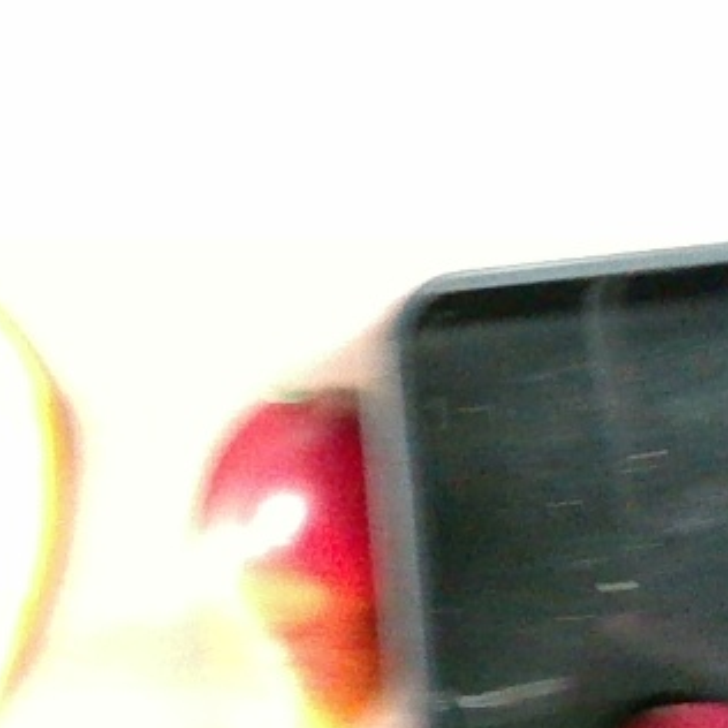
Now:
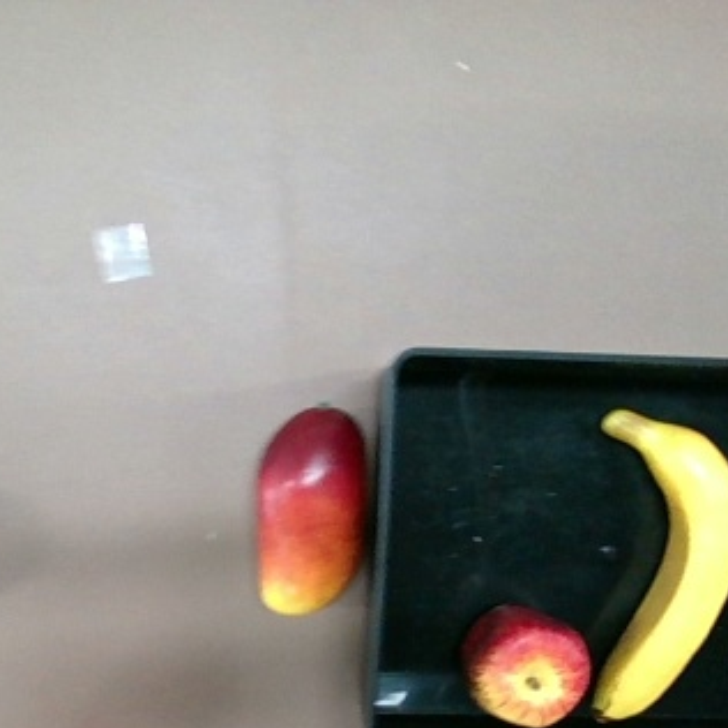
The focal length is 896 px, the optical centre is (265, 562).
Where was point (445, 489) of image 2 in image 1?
[552, 505]
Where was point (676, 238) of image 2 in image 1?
out of view
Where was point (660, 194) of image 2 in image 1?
out of view
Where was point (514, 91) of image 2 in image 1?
out of view
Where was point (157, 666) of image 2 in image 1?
out of view
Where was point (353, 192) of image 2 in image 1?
out of view
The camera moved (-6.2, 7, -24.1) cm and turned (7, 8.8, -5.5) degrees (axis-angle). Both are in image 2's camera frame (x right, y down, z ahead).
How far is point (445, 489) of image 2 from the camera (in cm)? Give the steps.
Match in image 1: (552, 505)
Lens distortion: small
Corrected for the turn = (552, 505) rotated by (-7, -8.8, 5.5) degrees = (405, 635)
Parallax in y = 635 - 489 = 146 px
Pixels from centre = 635 - 562 = 73 px
Depth = (focal length * move down - pixels from centre * move ahead) / parallax = (896 * 7 - 73 * (-24.1)) / 146 = (6272 - (-1759.3)) / 146 = 8031.3 / 146 = 55.0 cm
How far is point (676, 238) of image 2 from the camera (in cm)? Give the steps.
Match in image 1: out of view, so can't triangulate
Estimated depth ≈ 51.7 cm
